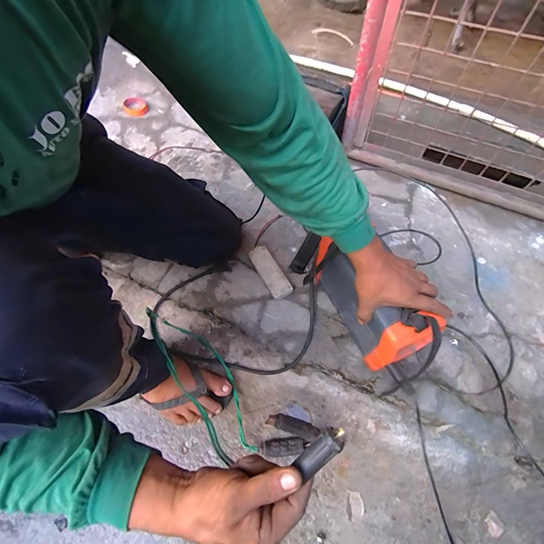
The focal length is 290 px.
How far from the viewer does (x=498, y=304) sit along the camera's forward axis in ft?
2.158

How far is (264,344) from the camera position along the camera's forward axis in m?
0.634

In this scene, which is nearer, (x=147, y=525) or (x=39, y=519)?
(x=147, y=525)

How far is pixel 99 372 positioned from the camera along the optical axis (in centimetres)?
23.7

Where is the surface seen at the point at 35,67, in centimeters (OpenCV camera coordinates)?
(-16.0, -13.9, 19.9)

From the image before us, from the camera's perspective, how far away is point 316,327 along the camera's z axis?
643 millimetres

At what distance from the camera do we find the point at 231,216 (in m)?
0.671

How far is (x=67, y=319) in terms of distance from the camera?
0.205m

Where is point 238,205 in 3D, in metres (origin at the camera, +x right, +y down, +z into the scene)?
(-0.094, -0.187, 0.824)

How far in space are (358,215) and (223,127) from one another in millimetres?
204

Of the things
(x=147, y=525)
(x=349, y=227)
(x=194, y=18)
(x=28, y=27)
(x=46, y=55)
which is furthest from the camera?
(x=349, y=227)

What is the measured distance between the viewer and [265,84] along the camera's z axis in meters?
0.288

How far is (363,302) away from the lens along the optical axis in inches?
18.30

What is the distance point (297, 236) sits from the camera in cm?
75.5

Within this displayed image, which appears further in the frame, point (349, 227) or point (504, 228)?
point (504, 228)

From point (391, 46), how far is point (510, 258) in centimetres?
55.9

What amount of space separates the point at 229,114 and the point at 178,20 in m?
0.091

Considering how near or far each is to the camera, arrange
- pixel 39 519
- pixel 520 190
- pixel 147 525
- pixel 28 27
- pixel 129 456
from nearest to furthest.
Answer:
pixel 28 27, pixel 147 525, pixel 129 456, pixel 39 519, pixel 520 190

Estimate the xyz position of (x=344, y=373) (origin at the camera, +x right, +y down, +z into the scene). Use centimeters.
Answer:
(14.8, 20.7, 60.3)

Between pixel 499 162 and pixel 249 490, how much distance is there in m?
0.864

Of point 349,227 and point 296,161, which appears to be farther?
point 349,227

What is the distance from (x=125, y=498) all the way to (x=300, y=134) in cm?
40.9

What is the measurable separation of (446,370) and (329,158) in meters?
0.499
